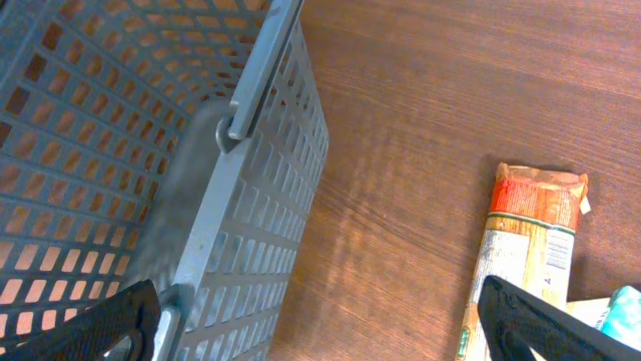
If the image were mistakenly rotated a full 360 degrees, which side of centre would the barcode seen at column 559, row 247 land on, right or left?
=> right
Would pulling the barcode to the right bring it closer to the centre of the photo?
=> no
